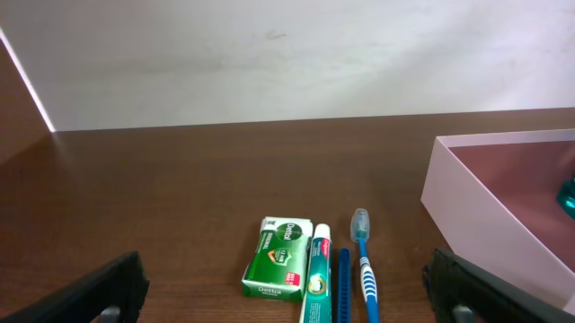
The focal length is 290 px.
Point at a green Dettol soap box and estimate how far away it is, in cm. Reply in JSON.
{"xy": [274, 274], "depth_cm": 26.4}
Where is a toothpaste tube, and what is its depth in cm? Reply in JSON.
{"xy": [316, 309], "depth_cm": 24.7}
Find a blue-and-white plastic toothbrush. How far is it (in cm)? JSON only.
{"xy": [360, 221], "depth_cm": 32.5}
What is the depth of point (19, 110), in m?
0.589
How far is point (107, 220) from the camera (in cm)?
38.5
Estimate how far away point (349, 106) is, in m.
0.617
